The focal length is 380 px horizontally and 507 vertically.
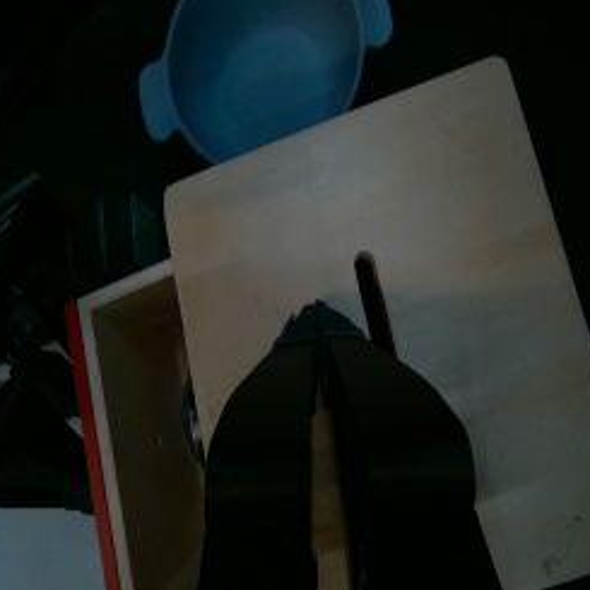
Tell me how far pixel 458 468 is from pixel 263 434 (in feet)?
0.125

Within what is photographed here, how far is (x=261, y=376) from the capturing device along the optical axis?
9.8 centimetres

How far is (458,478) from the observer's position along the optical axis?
0.071 metres

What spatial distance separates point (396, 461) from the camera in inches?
2.81

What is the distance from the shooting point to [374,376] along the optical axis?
0.314 ft

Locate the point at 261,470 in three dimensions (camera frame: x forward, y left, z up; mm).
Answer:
(71, 6, -25)

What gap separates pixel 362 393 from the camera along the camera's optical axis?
0.089 metres

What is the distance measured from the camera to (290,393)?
3.55 inches

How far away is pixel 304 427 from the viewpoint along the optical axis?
0.079 meters

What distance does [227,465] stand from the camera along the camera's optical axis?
0.235 feet

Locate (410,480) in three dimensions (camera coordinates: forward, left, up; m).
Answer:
(0.071, -0.022, -0.026)

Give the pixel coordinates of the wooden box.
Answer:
(446,208)
